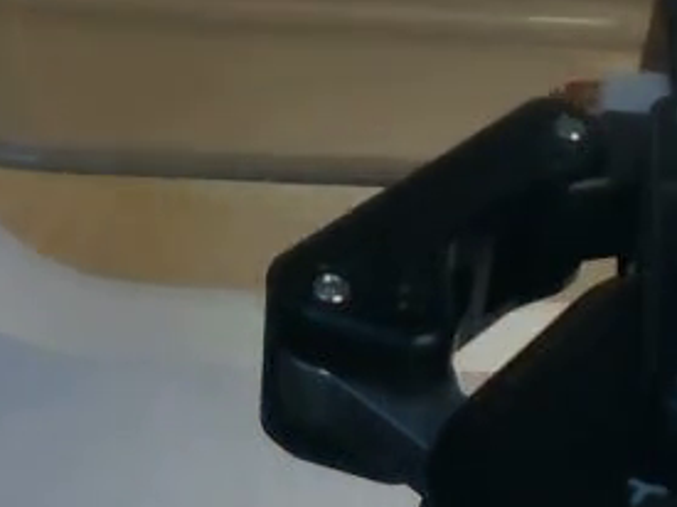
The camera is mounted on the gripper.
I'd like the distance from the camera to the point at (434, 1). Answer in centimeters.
Around 26.2 centimeters.

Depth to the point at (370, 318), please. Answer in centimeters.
It's roughly 15.5 centimeters from the lens.

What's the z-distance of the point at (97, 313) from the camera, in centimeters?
The depth is 38.5 centimeters.

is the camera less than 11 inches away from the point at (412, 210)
Yes

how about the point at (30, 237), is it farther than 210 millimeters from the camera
Yes

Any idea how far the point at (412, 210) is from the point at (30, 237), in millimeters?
Straight line: 239 millimeters.

